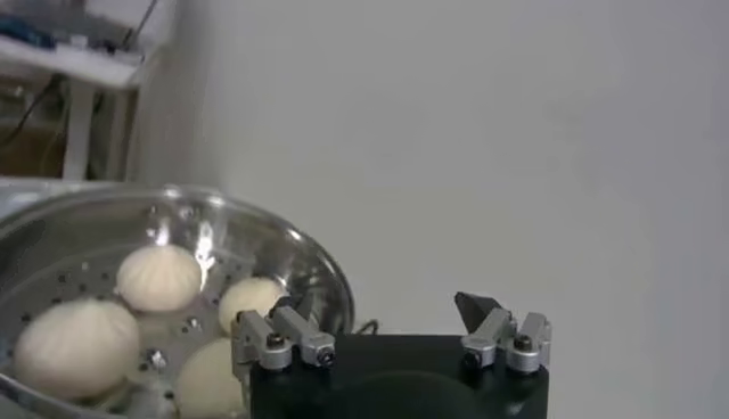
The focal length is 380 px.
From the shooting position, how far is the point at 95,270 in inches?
14.19

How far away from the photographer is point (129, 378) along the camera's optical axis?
0.939 feet

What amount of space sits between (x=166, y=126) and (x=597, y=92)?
1262mm

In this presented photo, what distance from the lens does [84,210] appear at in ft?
1.188

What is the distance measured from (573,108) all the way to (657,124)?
0.077m

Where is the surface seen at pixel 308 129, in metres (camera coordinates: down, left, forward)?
(-0.161, 0.115, 0.716)

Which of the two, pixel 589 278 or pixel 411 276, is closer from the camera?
pixel 589 278

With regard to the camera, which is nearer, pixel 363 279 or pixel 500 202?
pixel 500 202

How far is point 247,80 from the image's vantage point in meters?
0.864

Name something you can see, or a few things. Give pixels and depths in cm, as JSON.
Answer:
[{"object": "baozi", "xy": [160, 277], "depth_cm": 35.2}, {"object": "steamer", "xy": [306, 273], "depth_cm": 40.6}]

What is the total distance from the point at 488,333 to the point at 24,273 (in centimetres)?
37.8

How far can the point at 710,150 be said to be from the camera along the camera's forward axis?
32.3 centimetres

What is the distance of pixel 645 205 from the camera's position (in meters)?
0.357

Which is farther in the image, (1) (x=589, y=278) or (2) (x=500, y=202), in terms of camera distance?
(2) (x=500, y=202)

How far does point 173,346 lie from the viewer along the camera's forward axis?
326 mm

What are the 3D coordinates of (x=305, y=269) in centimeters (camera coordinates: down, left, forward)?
(6.0, 6.8, 40.9)

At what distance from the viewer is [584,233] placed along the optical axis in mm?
394

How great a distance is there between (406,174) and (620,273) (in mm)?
292
